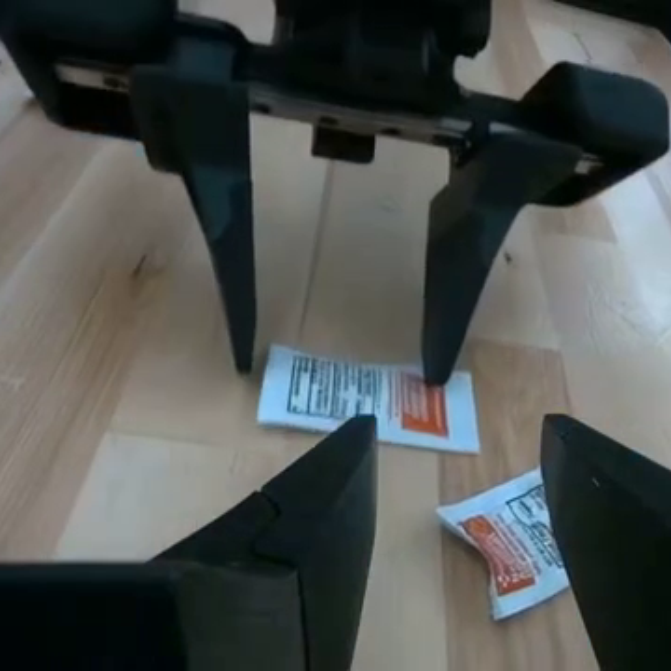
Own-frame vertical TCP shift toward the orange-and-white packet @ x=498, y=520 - down
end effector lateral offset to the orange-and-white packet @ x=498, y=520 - 0.014 m right
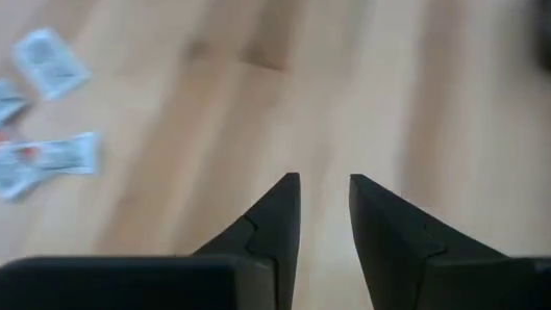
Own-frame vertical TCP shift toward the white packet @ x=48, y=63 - up
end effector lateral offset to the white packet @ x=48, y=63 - 0.197 m left
